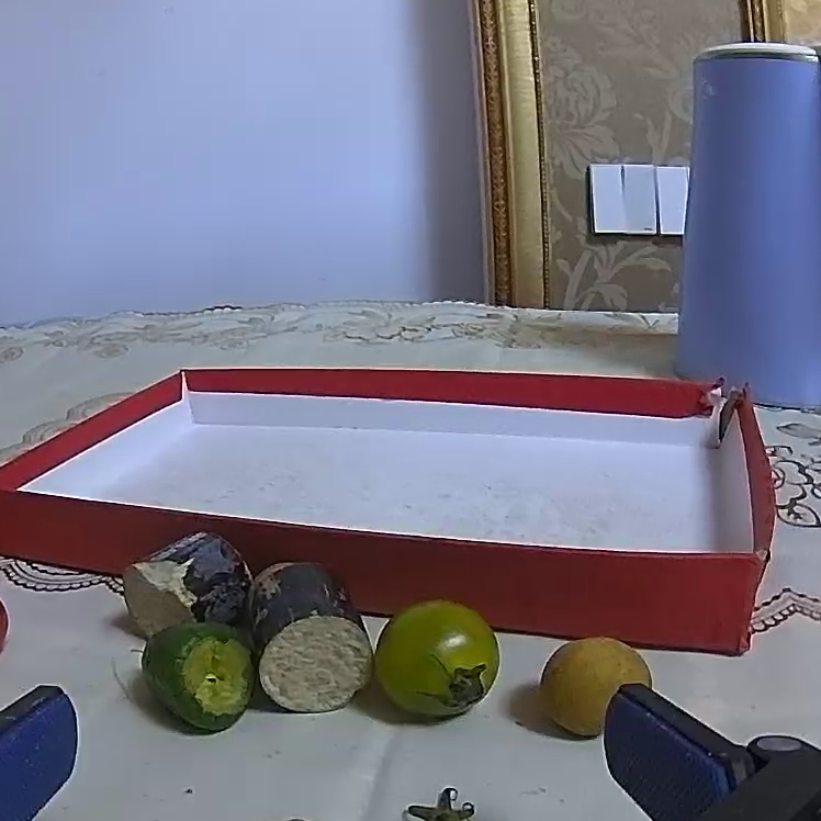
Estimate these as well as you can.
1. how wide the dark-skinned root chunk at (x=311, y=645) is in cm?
3.2
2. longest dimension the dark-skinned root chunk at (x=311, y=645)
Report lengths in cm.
4.5
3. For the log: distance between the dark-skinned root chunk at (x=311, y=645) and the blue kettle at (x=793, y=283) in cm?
39.8
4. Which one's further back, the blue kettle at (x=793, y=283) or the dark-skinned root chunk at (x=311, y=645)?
blue kettle
